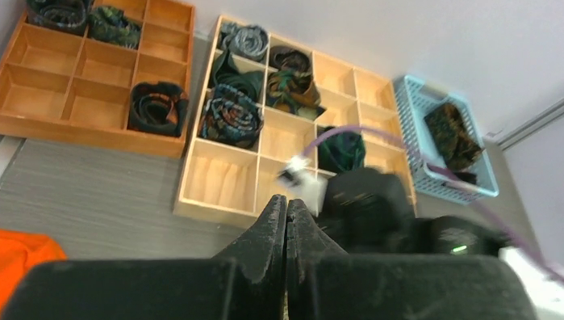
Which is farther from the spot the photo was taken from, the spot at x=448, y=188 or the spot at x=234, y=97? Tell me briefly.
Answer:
The spot at x=448, y=188, by depth.
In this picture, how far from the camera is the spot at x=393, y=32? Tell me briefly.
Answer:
Somewhere near 76.5 centimeters.
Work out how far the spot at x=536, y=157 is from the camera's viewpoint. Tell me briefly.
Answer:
Roughly 93.2 centimeters from the viewpoint.
